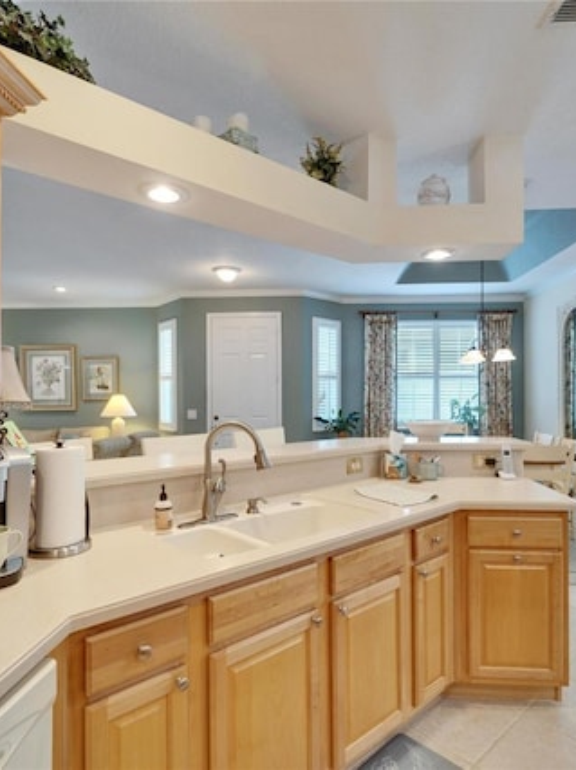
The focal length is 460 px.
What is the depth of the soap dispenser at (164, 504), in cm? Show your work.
Edge pixels: (162, 483), (163, 531)
True span ≈ 17.2 cm
Span in pixels = √((163 − 162)² + (531 − 483)²) = 48 px
Distance = focal length × true span ÷ span in pixels = 460 × 17.2 ÷ 48 = 164.8 cm
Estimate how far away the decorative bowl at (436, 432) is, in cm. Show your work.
Edge pixels: (406, 429), (467, 429)
True span ≈ 37.1 cm
Span in pixels = 467 − 406 = 61 px
Distance = focal length × true span ÷ span in pixels = 460 × 37.1 ÷ 61 = 279.8 cm
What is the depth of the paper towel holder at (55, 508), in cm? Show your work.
Edge pixels: (60, 443), (54, 558)
True span ≈ 34.1 cm
Span in pixels = √((60 − 54)² + (558 − 443)²) = 115 px
Distance = focal length × true span ÷ span in pixels = 460 × 34.1 ÷ 115 = 136.4 cm
